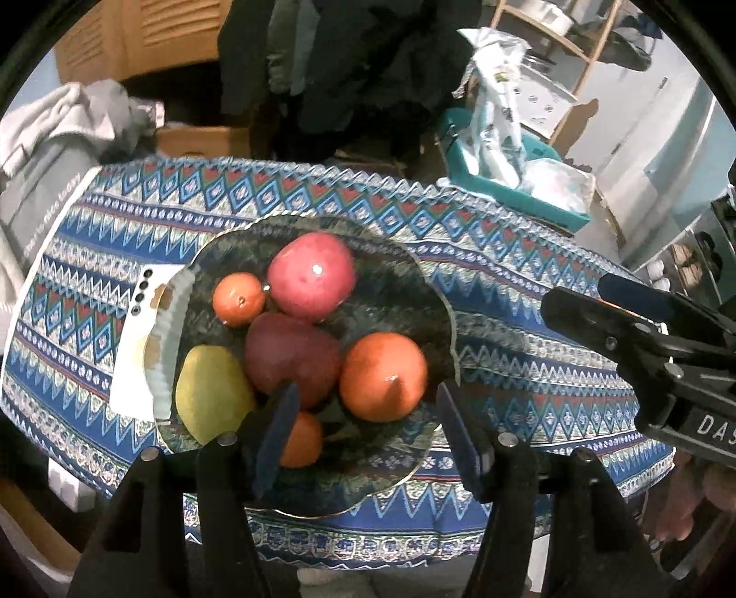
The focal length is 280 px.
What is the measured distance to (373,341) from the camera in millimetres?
195

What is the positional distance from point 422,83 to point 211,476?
608 millimetres

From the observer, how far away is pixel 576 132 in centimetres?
106.1

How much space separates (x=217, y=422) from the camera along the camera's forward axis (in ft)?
0.507

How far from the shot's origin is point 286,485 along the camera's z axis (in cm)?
17.4

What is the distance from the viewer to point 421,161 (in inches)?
23.02

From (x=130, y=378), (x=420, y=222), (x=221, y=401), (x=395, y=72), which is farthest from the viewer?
(x=395, y=72)

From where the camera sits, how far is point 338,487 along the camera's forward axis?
18.9 cm

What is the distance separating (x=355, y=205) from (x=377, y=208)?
0.025m

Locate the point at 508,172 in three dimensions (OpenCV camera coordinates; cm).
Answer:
(28.7, -27.6, 46.6)

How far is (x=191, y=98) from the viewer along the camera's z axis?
52.5 centimetres

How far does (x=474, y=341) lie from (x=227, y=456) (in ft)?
0.745

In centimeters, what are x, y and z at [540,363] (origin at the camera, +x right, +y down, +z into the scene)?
(19.9, 6.1, 27.4)

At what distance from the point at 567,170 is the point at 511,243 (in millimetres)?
323

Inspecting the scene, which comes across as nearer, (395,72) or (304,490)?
(304,490)

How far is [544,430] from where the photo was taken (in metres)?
0.239

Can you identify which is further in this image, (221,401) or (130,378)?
(130,378)
